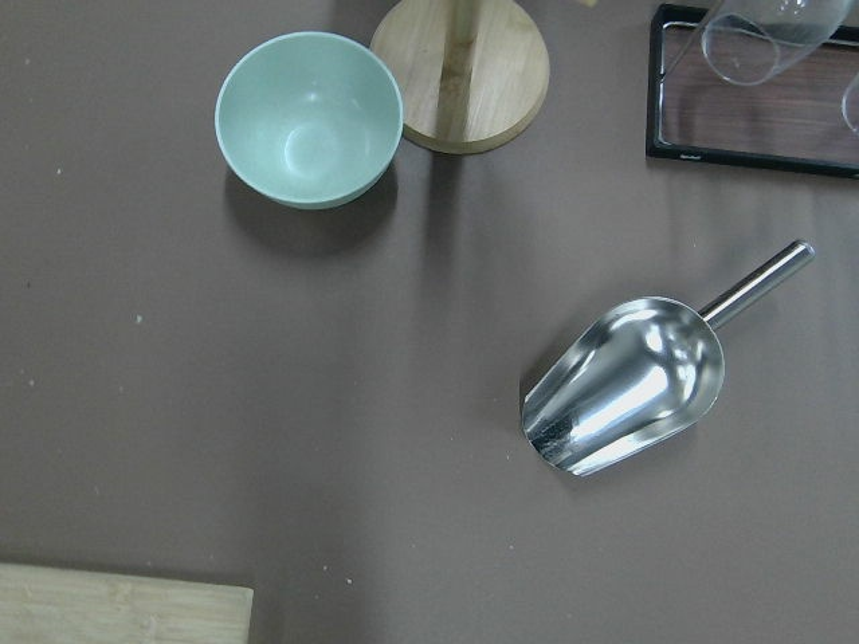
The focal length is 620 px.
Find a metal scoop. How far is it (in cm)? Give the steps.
Location: (639, 379)
Endpoints: (647, 298), (704, 412)
Size in the image = √((704 - 647)² + (412 - 298)²) = 127 px
Physical size ≈ 8.8 cm
Distance from the camera = focal length · physical size / size in the image = 620 · 8.8 / 127 = 43.0 cm
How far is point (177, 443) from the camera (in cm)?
45.4
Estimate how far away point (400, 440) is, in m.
0.460
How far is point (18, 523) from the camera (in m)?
0.439
